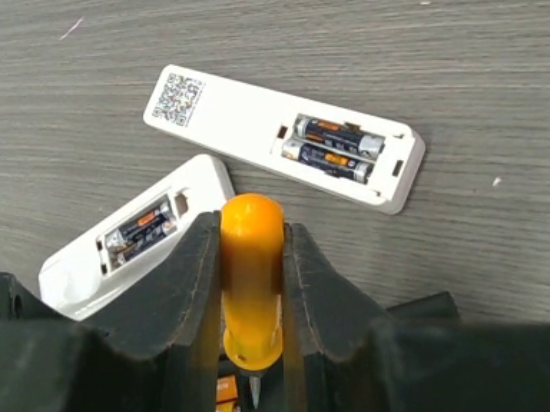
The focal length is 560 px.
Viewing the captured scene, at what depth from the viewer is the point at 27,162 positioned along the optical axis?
1.234ft

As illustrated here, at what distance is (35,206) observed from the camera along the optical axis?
1.185ft

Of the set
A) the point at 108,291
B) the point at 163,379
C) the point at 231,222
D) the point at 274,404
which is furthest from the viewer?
the point at 108,291

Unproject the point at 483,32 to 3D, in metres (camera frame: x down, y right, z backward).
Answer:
(-0.074, 0.088, -0.234)

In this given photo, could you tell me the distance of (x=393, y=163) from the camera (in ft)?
0.729

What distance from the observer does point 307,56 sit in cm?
27.7

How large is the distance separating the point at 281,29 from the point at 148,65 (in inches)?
3.69

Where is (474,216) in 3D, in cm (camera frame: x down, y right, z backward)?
(0.4, 7.8, -22.0)

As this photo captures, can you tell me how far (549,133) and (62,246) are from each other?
270 millimetres

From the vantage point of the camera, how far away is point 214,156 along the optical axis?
294 millimetres

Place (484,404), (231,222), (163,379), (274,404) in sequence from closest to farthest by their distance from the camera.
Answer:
(484,404), (163,379), (231,222), (274,404)

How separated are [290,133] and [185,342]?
0.617ft

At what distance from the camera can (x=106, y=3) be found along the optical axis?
1.222 ft

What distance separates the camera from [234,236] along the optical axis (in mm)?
129

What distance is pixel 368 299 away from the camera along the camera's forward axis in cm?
9.2

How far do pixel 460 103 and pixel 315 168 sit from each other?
66mm

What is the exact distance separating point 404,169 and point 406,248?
0.033m

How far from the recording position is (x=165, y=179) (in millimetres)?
285

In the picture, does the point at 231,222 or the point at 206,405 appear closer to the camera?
the point at 206,405

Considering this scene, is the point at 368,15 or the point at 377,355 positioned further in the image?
the point at 368,15

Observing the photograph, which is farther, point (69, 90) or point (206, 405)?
point (69, 90)

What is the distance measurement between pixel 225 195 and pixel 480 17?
138 mm

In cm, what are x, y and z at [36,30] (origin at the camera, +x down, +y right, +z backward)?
(-13.2, -18.0, -40.9)
